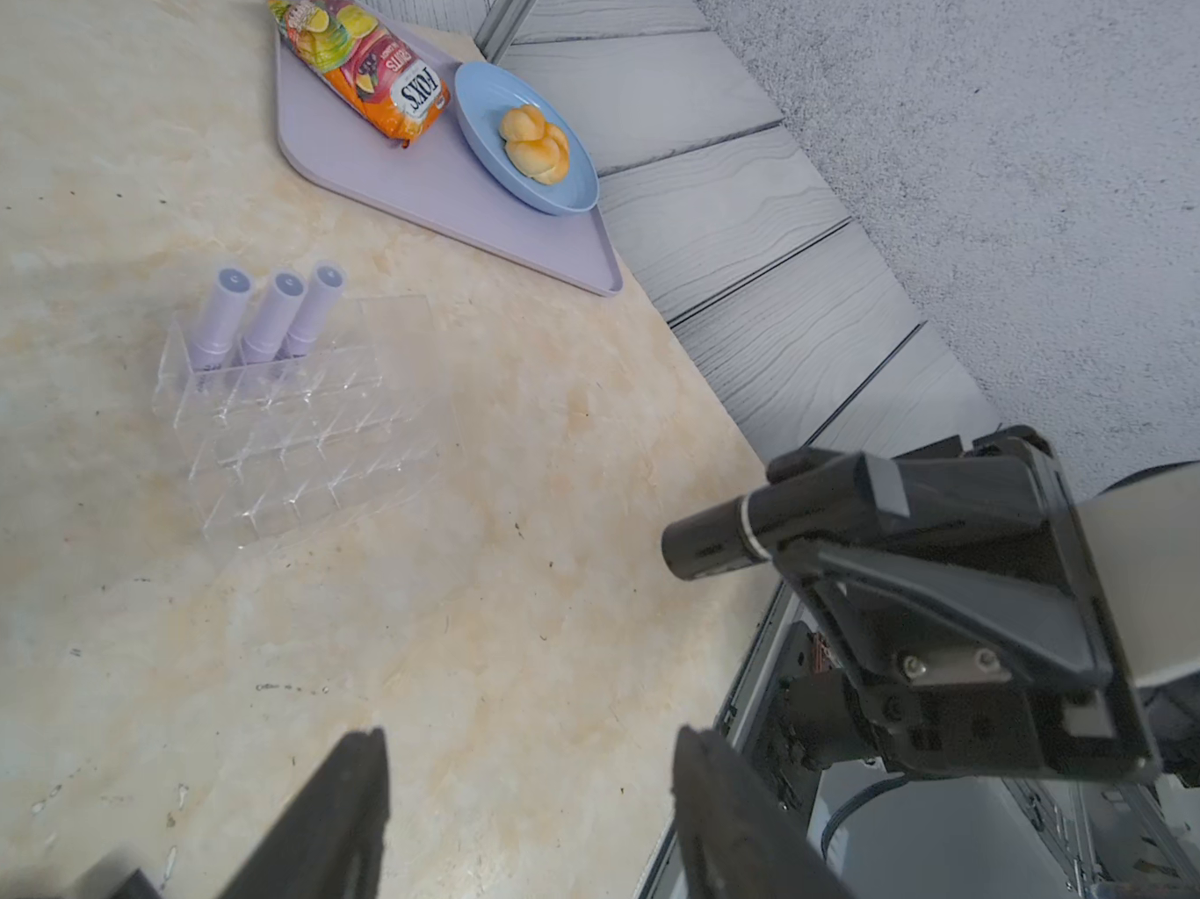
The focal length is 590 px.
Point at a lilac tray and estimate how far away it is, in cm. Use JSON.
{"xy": [427, 184], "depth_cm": 53.1}
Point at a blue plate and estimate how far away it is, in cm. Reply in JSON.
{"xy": [491, 92], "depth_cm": 65.9}
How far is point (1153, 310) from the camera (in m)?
0.535
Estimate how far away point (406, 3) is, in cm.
66.3
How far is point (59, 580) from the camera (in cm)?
24.8
